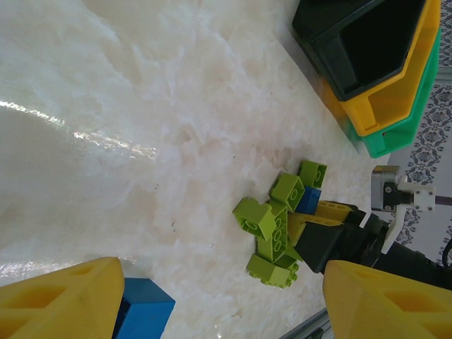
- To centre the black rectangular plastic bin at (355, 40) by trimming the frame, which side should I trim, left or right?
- Left.
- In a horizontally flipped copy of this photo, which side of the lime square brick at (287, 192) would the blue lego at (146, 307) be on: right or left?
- Right.
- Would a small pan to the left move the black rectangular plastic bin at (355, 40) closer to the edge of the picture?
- Yes.
